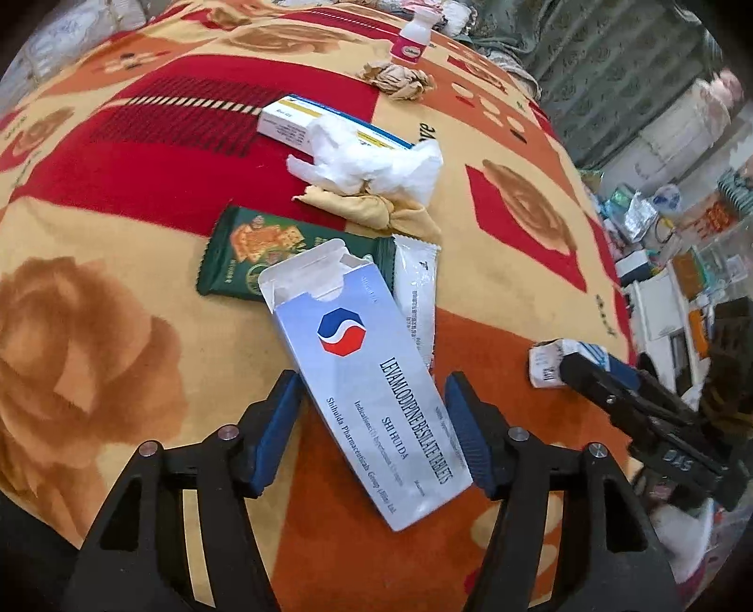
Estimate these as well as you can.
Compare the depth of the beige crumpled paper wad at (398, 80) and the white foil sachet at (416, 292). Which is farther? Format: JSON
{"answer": "beige crumpled paper wad"}
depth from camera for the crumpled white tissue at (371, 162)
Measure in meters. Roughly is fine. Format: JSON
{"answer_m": 0.14}
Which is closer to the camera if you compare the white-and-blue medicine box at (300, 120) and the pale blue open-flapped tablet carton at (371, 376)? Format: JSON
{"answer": "pale blue open-flapped tablet carton"}
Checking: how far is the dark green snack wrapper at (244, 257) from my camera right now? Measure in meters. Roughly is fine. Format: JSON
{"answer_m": 0.12}
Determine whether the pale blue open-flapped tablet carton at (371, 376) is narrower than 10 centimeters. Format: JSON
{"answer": true}
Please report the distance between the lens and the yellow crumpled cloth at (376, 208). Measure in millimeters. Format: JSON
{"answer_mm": 154}
